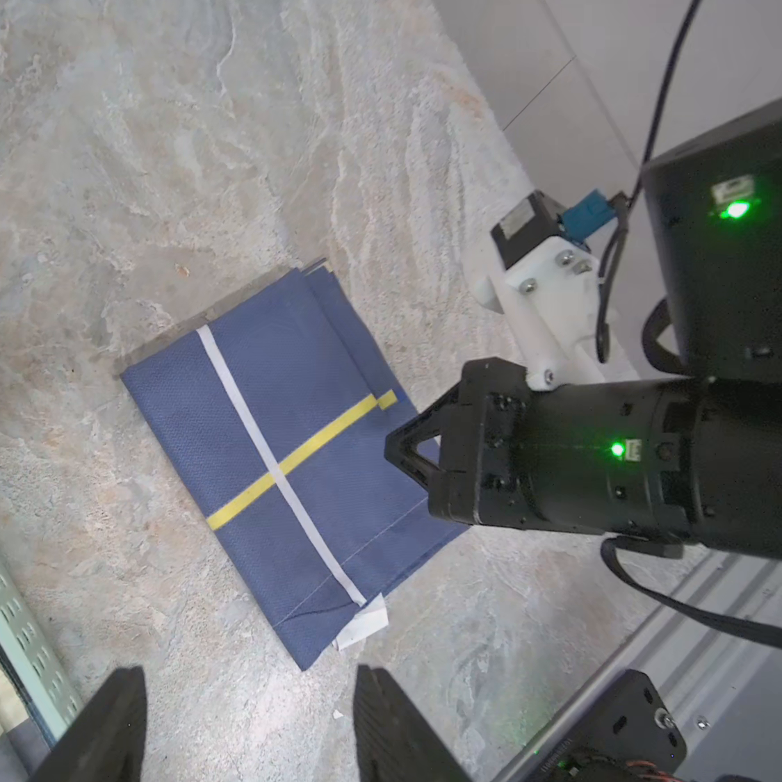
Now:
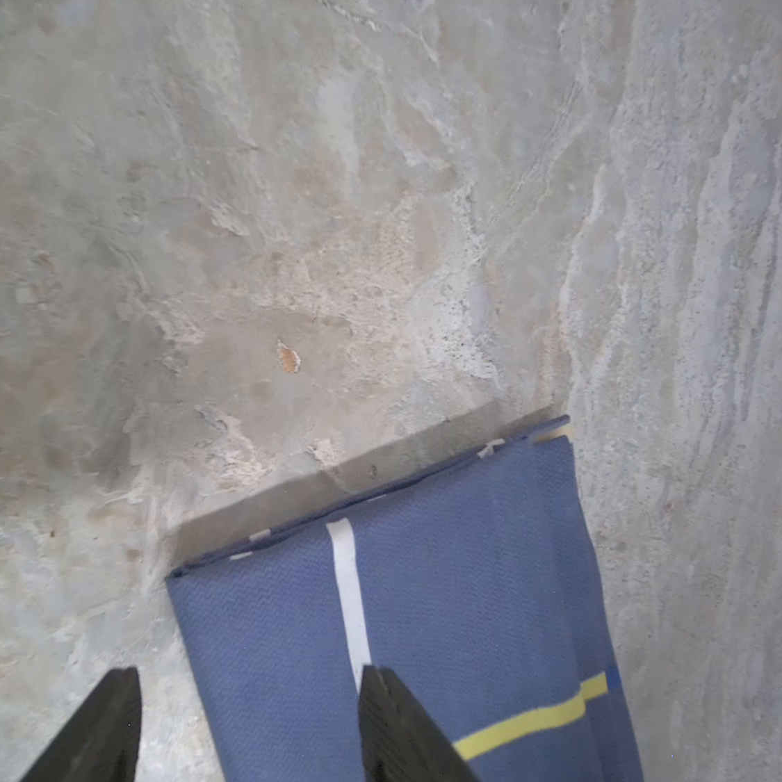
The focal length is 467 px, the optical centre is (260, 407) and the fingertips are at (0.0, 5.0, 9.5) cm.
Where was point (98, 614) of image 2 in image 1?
[102, 409]
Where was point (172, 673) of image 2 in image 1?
[147, 437]
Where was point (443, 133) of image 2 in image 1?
[245, 150]
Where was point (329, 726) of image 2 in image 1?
[225, 431]
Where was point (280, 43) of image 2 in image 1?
[150, 124]
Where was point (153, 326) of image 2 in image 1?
[108, 264]
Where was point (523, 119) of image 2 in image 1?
[289, 136]
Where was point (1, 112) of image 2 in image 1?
[19, 178]
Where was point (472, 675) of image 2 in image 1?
[305, 398]
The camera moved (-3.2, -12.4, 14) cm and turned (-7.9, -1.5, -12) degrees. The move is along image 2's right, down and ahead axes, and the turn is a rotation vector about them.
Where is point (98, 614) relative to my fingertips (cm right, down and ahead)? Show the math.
Same point in image 1: (102, 409)
Lens distortion: small
Corrected for the turn = (102, 409) rotated by (7.9, 1.5, 12) degrees = (123, 313)
Parallax in y = 313 - 614 = -301 px
Pixels from centre = 313 - 407 = -94 px
Depth = (focal length * move down - pixels from centre * move ahead) / parallax = (467 * (-12.4) - (-94) * 14) / (-301) = (-5790.8 - (-1316)) / (-301) = -4474.8 / (-301) = 14.9 cm
Right of the camera ~ -5.2 cm
Down from the camera ~ 6.1 cm
Offset = (right, down, depth) - fingertips = (-5.2, 6.1, 14.9) - (0.0, 5.0, 9.5) = (-5.2, 1.1, 5.4) cm
Between the fingers? no
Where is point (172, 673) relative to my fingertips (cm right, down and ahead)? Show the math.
Same point in image 1: (147, 437)
Lens distortion: small
Corrected for the turn = (147, 437) rotated by (7.9, 1.5, 12) degrees = (162, 350)
Parallax in y = 350 - 673 = -323 px
Pixels from centre = 350 - 407 = -57 px
Depth = (focal length * move down - pixels from centre * move ahead) / parallax = (467 * (-12.4) - (-57) * 14) / (-323) = (-5790.8 - (-798)) / (-323) = -4992.8 / (-323) = 15.5 cm
Right of the camera ~ -2.9 cm
Down from the camera ~ 8.3 cm
Offset = (right, down, depth) - fingertips = (-2.9, 8.3, 15.5) - (0.0, 5.0, 9.5) = (-2.9, 3.3, 6.0) cm
Between the fingers? no
